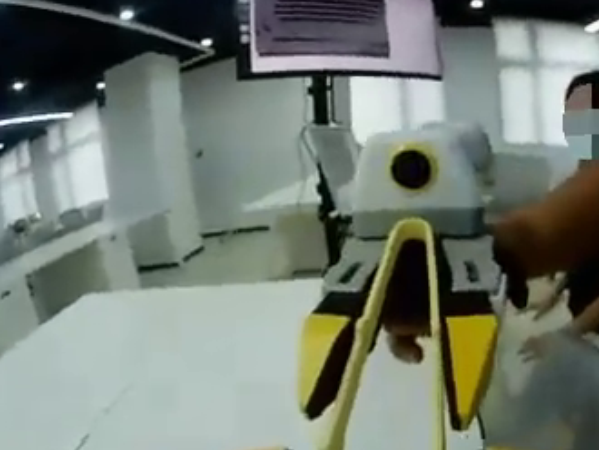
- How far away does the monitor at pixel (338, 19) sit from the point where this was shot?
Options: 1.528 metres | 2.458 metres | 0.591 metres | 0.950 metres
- 0.950 metres
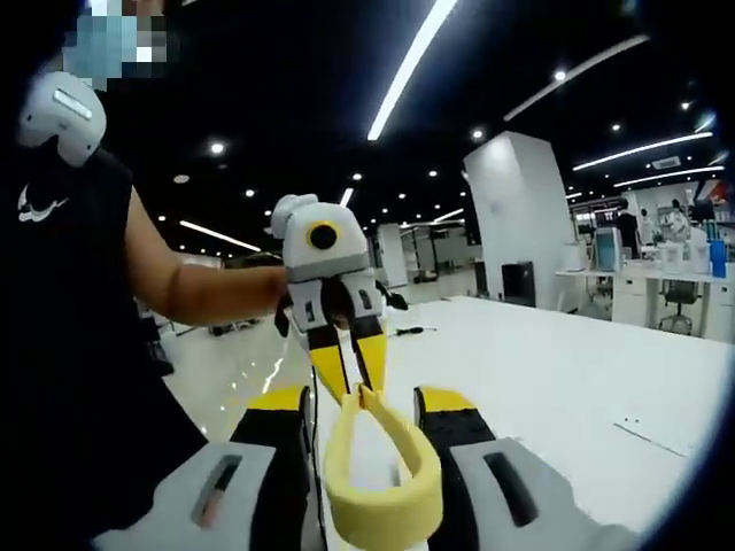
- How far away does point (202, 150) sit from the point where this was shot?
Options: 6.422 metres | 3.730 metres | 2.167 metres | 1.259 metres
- 2.167 metres
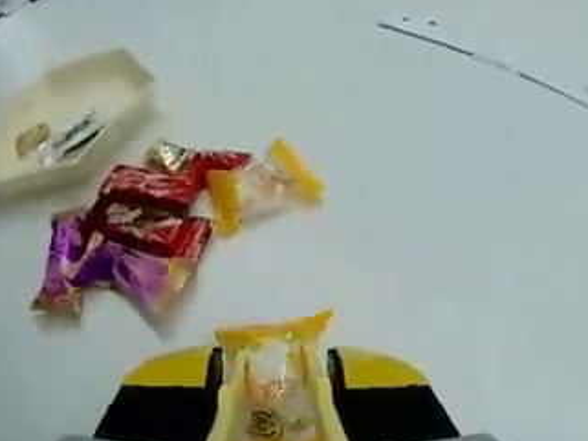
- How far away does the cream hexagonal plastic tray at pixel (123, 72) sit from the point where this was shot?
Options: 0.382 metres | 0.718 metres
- 0.382 metres
